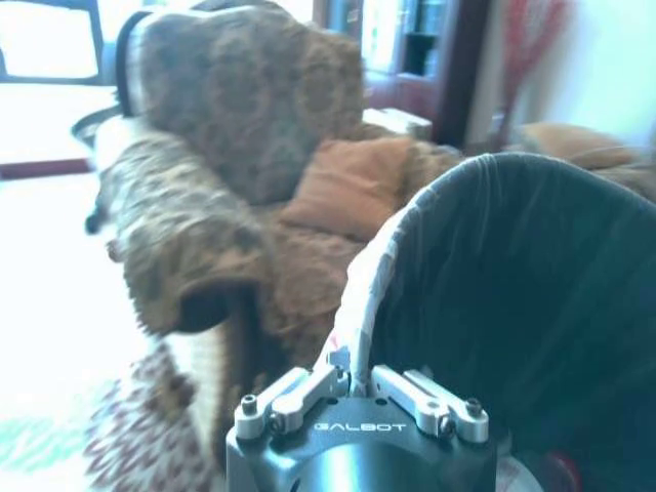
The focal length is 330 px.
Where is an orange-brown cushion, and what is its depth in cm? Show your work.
Position in the image: (350, 189)
Endpoints: (306, 171), (399, 192)
Apparent size = √((399 - 306)² + (192 - 171)²) = 95 px
True size ≈ 37.2 cm
Depth = focal length × true size / apparent size = 330 × 37.2 / 95 = 129.2 cm
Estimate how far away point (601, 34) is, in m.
1.888
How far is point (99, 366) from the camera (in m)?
1.217
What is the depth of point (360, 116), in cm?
160.0
